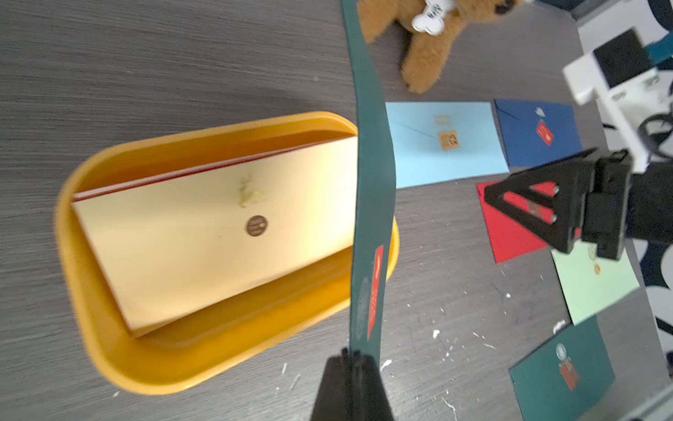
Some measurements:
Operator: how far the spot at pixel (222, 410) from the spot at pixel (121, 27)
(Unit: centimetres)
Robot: I get 34.0 cm.
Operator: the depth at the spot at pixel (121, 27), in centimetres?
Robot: Looks like 29.1 cm.
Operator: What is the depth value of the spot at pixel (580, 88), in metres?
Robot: Estimated at 0.220 m.
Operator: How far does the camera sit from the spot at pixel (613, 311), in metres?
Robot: 0.517 m from the camera.
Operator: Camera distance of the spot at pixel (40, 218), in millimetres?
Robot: Its depth is about 244 mm.
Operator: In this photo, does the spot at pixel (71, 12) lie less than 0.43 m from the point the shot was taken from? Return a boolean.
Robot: true
